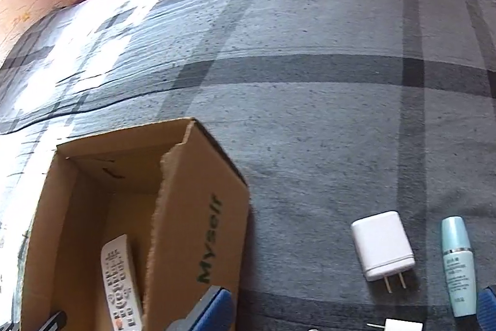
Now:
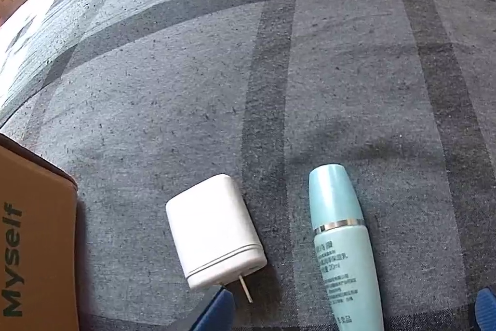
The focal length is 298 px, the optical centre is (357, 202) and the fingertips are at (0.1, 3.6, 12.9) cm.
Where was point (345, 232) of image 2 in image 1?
[464, 254]
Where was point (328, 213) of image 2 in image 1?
[454, 243]
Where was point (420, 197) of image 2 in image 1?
out of view
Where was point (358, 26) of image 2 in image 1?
[467, 124]
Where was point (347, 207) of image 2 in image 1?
[464, 241]
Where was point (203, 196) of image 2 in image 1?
[382, 223]
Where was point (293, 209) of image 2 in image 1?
[429, 238]
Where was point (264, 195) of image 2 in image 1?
[411, 227]
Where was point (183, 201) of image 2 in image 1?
[368, 223]
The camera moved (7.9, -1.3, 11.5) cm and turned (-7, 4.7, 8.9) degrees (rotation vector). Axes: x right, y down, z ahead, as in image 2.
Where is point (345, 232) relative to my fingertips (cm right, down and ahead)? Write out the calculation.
In image 1: (464, 254)
Lens distortion: too large to triangulate
Depth ≈ 13.2 cm
Right of the camera = (x - centre x) · depth / focal length = (345 - 357) · 13.2 / 298 = -0.5 cm
Down from the camera = (y - centre y) · depth / focal length = (232 - 202) · 13.2 / 298 = 1.3 cm
From the fingertips = (right, down, depth) - fingertips = (-0.5, 1.3, 13.2) - (0.1, 3.6, 12.9) = (-0.6, -2.3, 0.3) cm
Between the fingers? no
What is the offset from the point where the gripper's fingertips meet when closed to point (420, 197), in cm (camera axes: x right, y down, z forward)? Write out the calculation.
In image 1: out of view, so can't triangulate
Depth ≈ 15.5 cm
Right of the camera = (x - centre x) · depth / focal length = (420 - 357) · 15.5 / 298 = 3.3 cm
Down from the camera = (y - centre y) · depth / focal length = (197 - 202) · 15.5 / 298 = -0.3 cm
From the fingertips = (right, down, depth) - fingertips = (3.3, -0.3, 15.5) - (0.1, 3.6, 12.9) = (3.2, -3.9, 2.6) cm
Between the fingers? no
